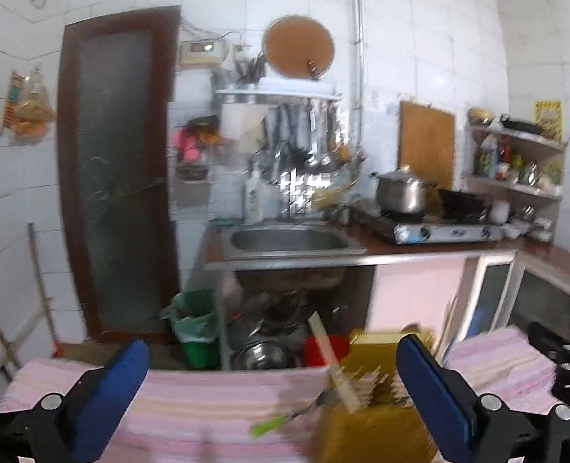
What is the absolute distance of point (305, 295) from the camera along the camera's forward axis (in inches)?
58.88

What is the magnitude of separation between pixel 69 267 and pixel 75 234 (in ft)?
0.68

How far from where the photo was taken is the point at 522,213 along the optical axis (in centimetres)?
158.6

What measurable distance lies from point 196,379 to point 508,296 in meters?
1.63

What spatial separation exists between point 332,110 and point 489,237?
1007 millimetres

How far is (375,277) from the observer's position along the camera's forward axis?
1.12 meters

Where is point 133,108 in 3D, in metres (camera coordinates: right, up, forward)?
(-0.738, 0.626, 1.281)

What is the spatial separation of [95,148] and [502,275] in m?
2.20

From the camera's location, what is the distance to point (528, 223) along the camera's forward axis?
1.54 m

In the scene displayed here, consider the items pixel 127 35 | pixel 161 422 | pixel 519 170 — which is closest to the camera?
pixel 161 422

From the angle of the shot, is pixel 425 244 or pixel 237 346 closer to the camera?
pixel 425 244

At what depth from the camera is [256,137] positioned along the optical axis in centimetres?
132.3

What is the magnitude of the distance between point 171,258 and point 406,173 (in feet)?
4.03

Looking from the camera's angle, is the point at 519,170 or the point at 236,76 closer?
the point at 236,76

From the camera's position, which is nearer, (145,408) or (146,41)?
(145,408)

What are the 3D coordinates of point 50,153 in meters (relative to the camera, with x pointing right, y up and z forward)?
(-1.226, 0.441, 1.216)

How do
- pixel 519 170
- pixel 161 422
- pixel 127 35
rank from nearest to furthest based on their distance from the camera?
1. pixel 161 422
2. pixel 127 35
3. pixel 519 170

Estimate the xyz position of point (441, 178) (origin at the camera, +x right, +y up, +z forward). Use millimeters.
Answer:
(968, 338, 1683)

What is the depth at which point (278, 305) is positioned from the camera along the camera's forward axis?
58.77 inches

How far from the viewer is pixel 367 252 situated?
1.10m

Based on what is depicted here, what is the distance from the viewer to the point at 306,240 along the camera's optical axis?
1.24 m

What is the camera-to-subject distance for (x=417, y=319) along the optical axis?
1.29m

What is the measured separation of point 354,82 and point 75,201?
62.97 inches
